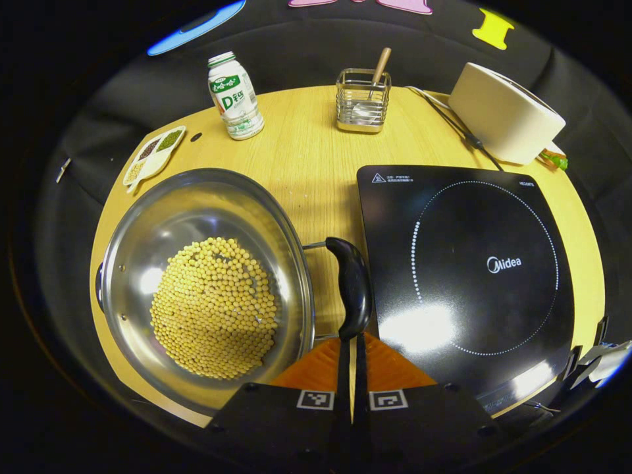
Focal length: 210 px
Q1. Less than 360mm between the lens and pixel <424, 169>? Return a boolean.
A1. true

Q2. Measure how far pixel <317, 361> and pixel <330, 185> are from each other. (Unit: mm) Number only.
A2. 219

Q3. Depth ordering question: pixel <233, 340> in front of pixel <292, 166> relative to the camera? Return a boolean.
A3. true

